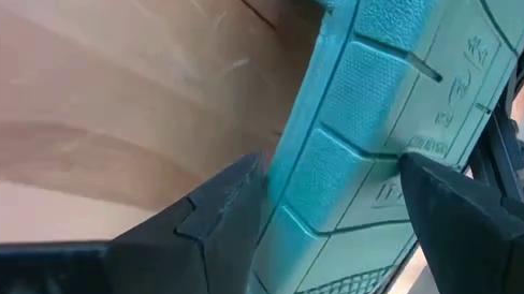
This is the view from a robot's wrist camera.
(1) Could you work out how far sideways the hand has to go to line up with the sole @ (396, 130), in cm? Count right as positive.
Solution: 1.3
